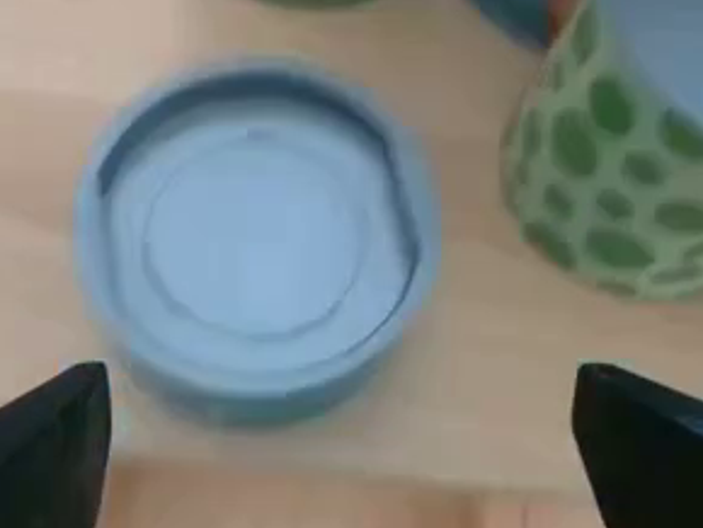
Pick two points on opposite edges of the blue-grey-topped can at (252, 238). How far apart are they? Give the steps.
Actual size ≈ 6.4 cm
Endpoints: (116, 124), (386, 349)
Apparent size = √((386 − 116)² + (349 − 124)²) = 351 px
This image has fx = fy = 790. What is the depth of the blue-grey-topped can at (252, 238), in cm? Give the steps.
Depth = focal length × actual size / apparent size = 790 × 6.4 / 351 = 14.4 cm
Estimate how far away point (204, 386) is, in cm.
13.3
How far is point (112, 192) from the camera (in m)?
0.146
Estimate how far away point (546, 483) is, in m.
0.157
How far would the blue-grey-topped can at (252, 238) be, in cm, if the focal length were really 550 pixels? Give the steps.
Depth = focal length × actual size / apparent size = 550 × 6.4 / 351 = 10.0 cm
